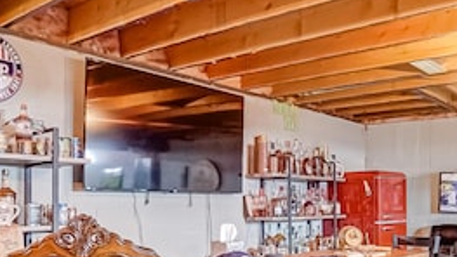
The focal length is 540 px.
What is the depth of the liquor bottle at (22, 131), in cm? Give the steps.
Endpoints: (22, 104), (22, 153)
Actual span: about 27.3 cm
Span in pixels = 153 - 104 = 49 px
Distance from the camera = focal length * actual span / span in pixels = 540 * 27.3 / 49 = 300.9 cm
